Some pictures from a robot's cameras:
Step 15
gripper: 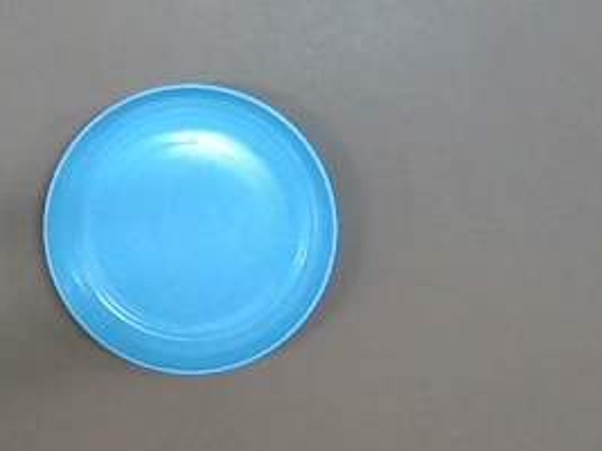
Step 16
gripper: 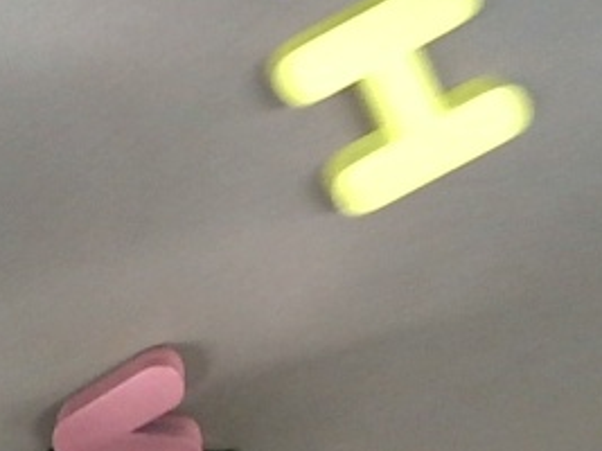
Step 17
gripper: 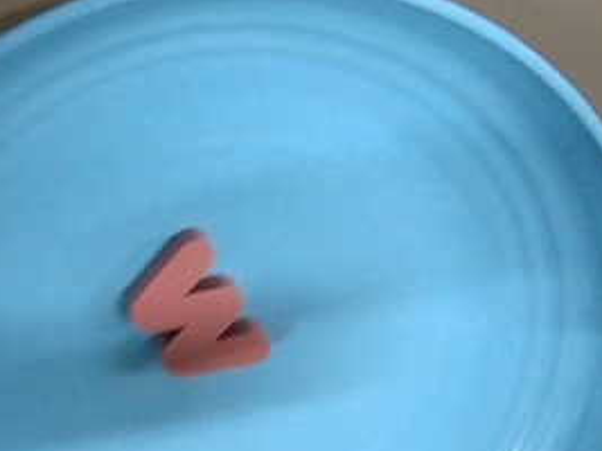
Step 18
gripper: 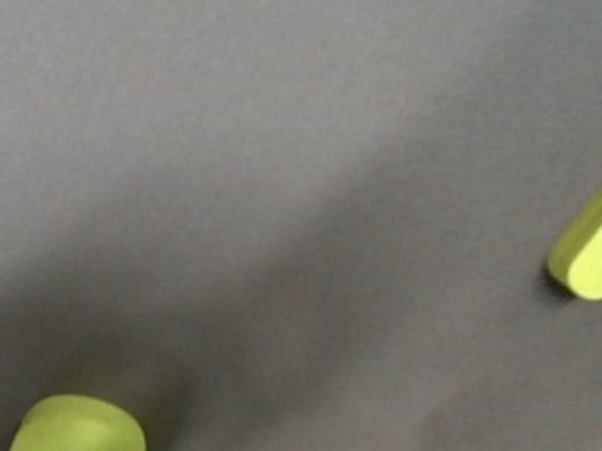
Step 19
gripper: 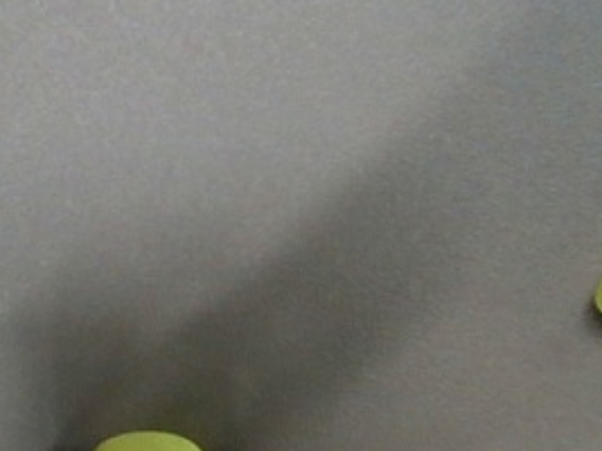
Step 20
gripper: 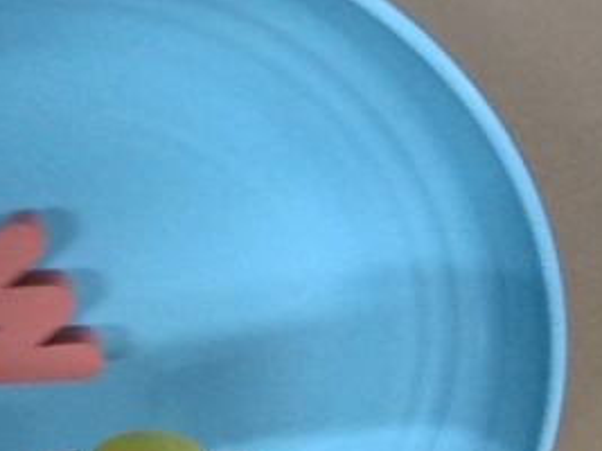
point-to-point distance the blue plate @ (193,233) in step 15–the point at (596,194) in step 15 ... 283 millimetres
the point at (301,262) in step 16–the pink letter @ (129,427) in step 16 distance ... 40 millimetres
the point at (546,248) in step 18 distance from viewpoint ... 155 millimetres
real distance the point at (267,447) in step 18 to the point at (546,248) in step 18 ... 60 millimetres
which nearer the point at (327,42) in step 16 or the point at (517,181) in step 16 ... The point at (327,42) in step 16
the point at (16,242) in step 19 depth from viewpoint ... 146 millimetres
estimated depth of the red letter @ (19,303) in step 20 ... 162 millimetres
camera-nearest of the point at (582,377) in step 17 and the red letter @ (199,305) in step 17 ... The red letter @ (199,305) in step 17
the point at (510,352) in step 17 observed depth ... 231 millimetres
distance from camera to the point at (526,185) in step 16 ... 154 millimetres
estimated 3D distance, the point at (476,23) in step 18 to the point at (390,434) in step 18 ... 73 millimetres
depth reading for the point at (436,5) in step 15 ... 601 millimetres
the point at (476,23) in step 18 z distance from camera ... 144 millimetres
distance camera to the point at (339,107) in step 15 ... 605 millimetres
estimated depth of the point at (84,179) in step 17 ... 187 millimetres
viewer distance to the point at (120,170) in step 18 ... 144 millimetres
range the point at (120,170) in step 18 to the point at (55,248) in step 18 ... 18 millimetres
